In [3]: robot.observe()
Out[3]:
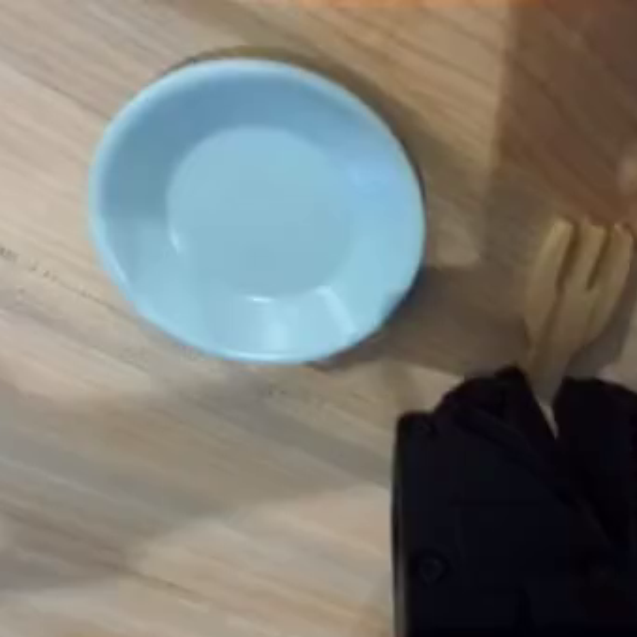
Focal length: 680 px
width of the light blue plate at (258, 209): 7.8 cm
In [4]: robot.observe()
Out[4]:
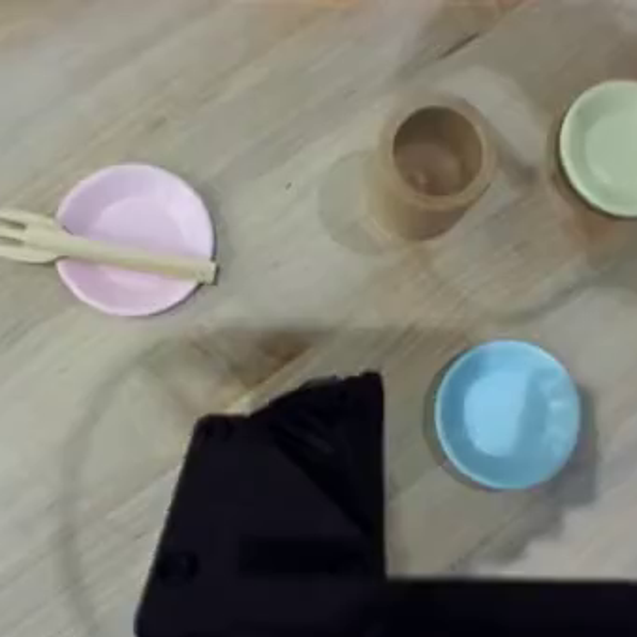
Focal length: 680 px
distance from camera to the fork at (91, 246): 33.9 cm
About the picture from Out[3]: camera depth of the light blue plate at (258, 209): 16.9 cm
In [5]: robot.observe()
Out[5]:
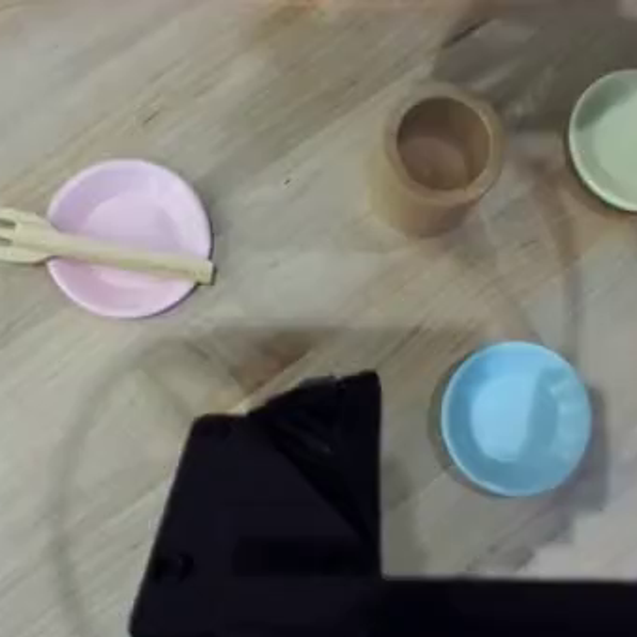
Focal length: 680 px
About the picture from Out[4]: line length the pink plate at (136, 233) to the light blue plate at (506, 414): 21.7 cm
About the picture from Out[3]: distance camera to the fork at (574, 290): 18.7 cm
